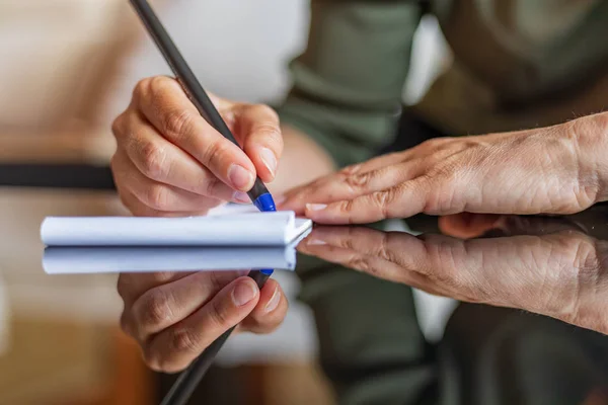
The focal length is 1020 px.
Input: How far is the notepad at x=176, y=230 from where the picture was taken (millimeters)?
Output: Roughly 471 mm.
